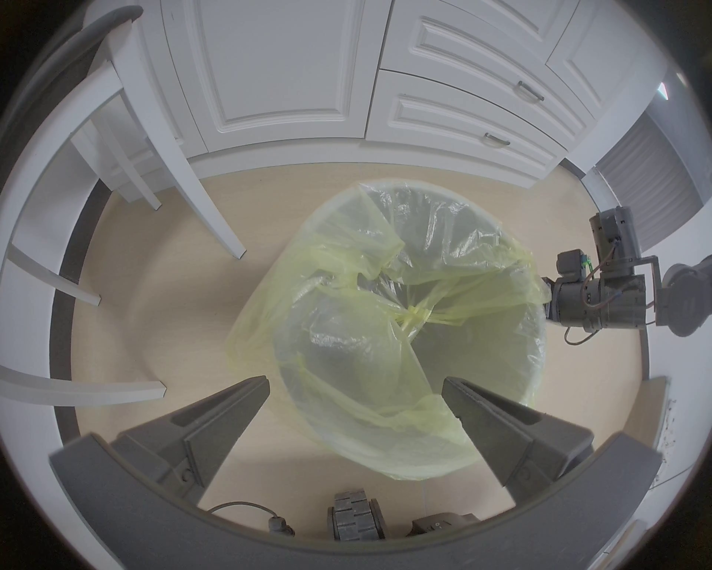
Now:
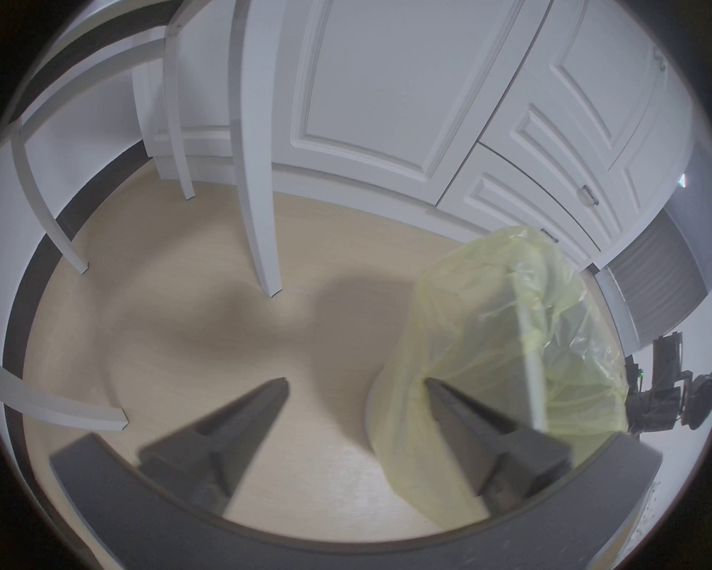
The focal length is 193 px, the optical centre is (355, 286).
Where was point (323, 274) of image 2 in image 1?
[275, 228]
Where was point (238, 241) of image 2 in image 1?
[205, 226]
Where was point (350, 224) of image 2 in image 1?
[292, 179]
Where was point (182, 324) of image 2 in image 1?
[184, 301]
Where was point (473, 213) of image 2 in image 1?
[405, 134]
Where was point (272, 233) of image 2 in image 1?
[217, 213]
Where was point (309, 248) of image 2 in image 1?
[260, 211]
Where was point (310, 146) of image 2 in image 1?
[234, 128]
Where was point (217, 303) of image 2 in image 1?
[204, 277]
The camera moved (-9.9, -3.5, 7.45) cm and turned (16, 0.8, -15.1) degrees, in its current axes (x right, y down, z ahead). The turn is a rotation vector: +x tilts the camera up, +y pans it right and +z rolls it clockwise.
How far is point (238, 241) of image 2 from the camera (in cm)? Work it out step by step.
Same point in image 1: (205, 226)
Lens distortion: too large to triangulate
Estimated depth ≈ 33.3 cm
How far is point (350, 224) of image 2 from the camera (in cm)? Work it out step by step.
Same point in image 1: (292, 179)
Lens distortion: too large to triangulate
Estimated depth ≈ 44.3 cm
